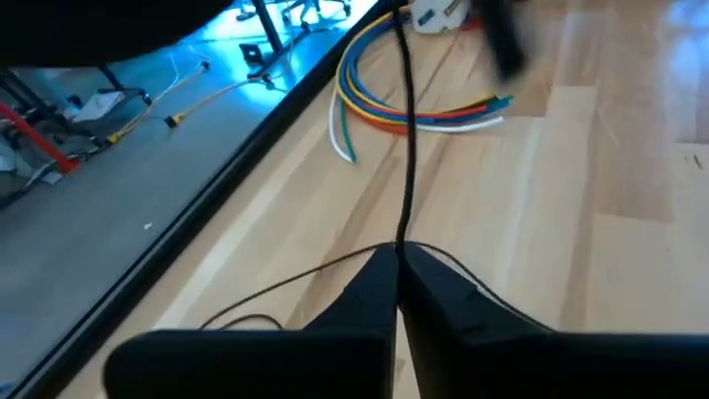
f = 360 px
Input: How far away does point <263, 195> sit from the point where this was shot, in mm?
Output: 355
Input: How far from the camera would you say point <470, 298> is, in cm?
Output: 6.9
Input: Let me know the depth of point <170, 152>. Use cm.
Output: 225.0
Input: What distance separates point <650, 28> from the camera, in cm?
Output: 37.8
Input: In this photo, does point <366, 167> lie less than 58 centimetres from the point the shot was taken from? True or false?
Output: True
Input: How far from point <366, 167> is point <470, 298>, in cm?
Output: 28.0
